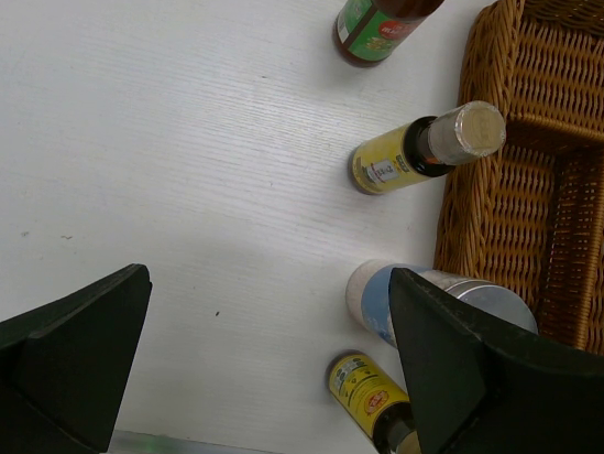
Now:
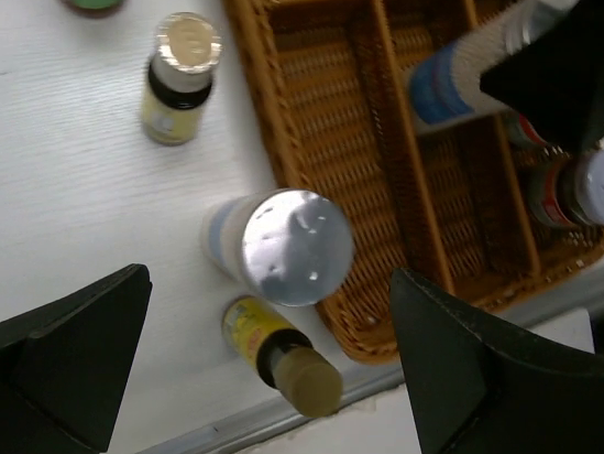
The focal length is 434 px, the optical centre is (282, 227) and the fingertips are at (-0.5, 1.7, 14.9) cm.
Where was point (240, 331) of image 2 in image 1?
[358, 383]
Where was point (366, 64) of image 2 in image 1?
[565, 200]
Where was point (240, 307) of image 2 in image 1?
[358, 361]
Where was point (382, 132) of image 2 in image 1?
[551, 267]
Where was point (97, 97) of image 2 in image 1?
[323, 126]
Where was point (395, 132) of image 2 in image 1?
[569, 275]
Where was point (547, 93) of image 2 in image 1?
out of view
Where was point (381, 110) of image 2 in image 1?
[560, 247]
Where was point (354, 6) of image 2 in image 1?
[579, 146]
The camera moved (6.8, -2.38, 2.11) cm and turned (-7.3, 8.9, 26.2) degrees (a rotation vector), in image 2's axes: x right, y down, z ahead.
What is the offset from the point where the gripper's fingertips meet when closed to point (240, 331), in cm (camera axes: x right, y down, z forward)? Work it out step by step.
Same point in image 1: (358, 383)
Lens distortion: small
Corrected for the turn = (358, 383) rotated by (7.3, -8.9, -26.2) degrees = (336, 290)
Shift in x = 336 - 240 = 96 px
Pixels from centre = 336 - 282 = 54 px
Depth = (focal length · move right - pixels from centre · move ahead) / shift = (434 · 6.8 - 54 · 2.11) / 96 = (2951.2 - 113.94) / 96 = 2837.26 / 96 = 29.6 cm
Right of the camera = (x - centre x) · depth / focal length = (240 - 282) · 29.6 / 434 = -2.9 cm
Down from the camera = (y - centre y) · depth / focal length = (331 - 227) · 29.6 / 434 = 7.1 cm
From the fingertips = (right, down, depth) - fingertips = (-2.9, 7.1, 29.6) - (-0.5, 1.7, 14.9) = (-2.4, 5.4, 14.7) cm
Between the fingers? no
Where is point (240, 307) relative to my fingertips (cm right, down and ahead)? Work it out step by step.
Same point in image 1: (358, 361)
Lens distortion: small
Corrected for the turn = (358, 361) rotated by (7.3, -8.9, -26.2) degrees = (327, 272)
Shift in x = 327 - 240 = 87 px
Pixels from centre = 327 - 282 = 45 px
Depth = (focal length · move right - pixels from centre · move ahead) / shift = (434 · 6.8 - 45 · 2.11) / 87 = (2951.2 - 94.95) / 87 = 2856.25 / 87 = 32.8 cm
Right of the camera = (x - centre x) · depth / focal length = (240 - 282) · 32.8 / 434 = -3.2 cm
Down from the camera = (y - centre y) · depth / focal length = (307 - 227) · 32.8 / 434 = 6.0 cm
From the fingertips = (right, down, depth) - fingertips = (-3.2, 6.0, 32.8) - (-0.5, 1.7, 14.9) = (-2.7, 4.3, 17.9) cm
Between the fingers? no
